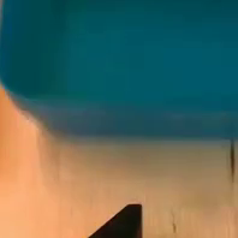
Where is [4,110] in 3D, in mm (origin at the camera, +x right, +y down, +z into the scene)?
(-63, -4, 222)

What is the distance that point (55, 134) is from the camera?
21.2 centimetres

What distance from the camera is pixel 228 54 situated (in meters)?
0.242

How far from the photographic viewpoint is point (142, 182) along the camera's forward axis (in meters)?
0.211

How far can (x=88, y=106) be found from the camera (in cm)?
16.8

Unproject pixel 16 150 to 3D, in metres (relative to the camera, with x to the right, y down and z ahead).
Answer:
(-0.055, 0.018, 0.214)

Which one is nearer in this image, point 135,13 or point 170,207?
point 170,207

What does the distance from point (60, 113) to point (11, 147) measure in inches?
2.05

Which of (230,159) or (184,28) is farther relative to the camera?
(184,28)

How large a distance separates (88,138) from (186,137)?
2.15 inches

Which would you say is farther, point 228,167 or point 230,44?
point 230,44

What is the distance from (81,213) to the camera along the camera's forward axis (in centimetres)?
20.4

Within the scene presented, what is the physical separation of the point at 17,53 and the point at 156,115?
0.071 m

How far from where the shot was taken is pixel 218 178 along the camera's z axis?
0.214 meters

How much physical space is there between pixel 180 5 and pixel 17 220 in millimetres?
163

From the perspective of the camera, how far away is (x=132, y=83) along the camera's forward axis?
0.230 m

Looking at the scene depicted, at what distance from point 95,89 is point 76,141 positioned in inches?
1.26

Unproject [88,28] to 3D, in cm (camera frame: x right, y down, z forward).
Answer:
(-1.8, -5.4, 24.3)

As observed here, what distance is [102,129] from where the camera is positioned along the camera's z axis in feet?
0.658

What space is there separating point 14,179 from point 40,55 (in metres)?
0.068

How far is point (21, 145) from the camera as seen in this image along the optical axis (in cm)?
21.5
